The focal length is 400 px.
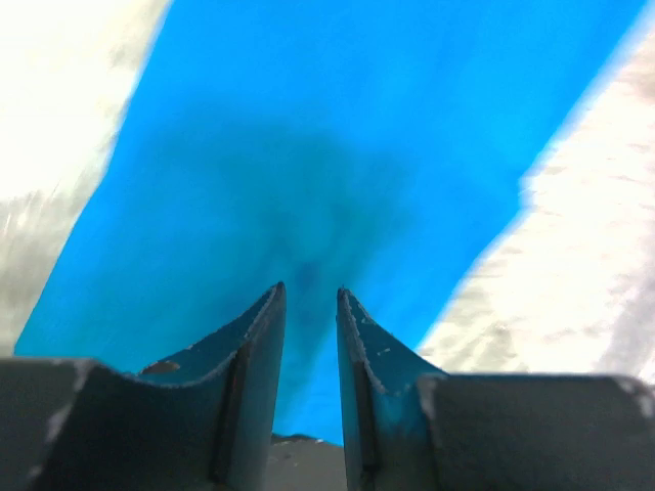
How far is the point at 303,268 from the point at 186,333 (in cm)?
6.3

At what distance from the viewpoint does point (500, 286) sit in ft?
0.90

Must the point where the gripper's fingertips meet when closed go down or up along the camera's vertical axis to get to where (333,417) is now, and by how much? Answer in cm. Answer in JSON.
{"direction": "down", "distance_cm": 8.8}

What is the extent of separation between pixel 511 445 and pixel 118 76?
157mm

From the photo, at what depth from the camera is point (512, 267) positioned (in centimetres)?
27.2

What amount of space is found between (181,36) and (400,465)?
149 mm

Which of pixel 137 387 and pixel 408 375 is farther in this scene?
pixel 408 375

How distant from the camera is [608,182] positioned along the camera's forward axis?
28.5 centimetres

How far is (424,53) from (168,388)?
0.18m

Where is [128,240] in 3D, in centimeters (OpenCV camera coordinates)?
(-7.9, -0.3, 16.0)

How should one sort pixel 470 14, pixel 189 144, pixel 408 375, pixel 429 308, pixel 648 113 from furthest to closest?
pixel 648 113, pixel 429 308, pixel 470 14, pixel 189 144, pixel 408 375

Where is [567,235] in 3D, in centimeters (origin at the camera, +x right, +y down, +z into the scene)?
(17.5, -0.9, 28.7)

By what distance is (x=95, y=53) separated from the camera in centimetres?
13.3

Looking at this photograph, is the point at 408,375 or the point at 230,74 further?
the point at 230,74

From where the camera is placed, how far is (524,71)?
0.21m

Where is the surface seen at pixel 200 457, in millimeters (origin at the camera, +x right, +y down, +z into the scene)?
(-20, 33, 62)

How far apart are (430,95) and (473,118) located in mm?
32

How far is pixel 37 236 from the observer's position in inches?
5.71

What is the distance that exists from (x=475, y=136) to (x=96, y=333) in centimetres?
20.6

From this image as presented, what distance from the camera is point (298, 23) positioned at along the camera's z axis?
0.15m

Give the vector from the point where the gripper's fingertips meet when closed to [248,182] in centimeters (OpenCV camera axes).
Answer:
(-2.7, -4.6, 2.3)

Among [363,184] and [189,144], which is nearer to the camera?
[189,144]

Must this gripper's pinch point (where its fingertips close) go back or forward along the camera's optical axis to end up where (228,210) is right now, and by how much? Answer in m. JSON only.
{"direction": "forward", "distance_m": 0.024}

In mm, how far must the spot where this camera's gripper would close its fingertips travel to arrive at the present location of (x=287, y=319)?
62

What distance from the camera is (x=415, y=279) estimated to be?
234mm

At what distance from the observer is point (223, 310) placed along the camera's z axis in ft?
0.63

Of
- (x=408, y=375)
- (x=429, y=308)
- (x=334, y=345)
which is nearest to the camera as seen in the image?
(x=408, y=375)
